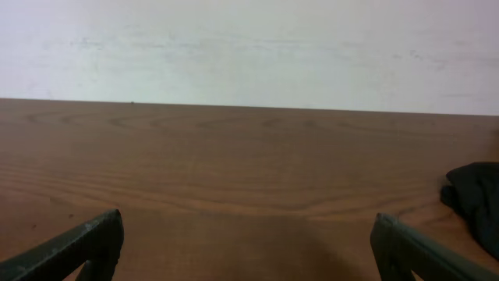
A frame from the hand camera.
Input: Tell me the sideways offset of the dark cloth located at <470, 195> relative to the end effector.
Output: 11.0 in to the right
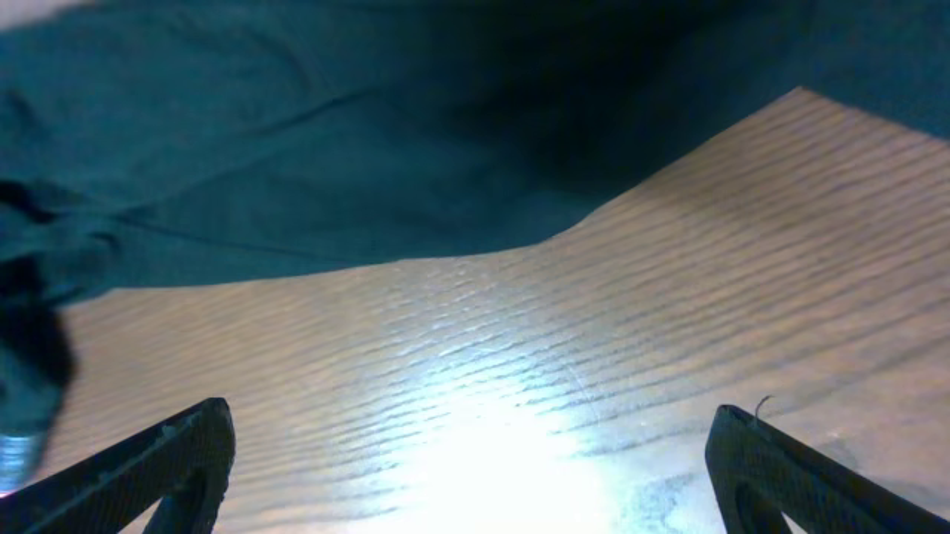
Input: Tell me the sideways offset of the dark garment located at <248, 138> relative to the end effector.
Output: 4.1 in to the left
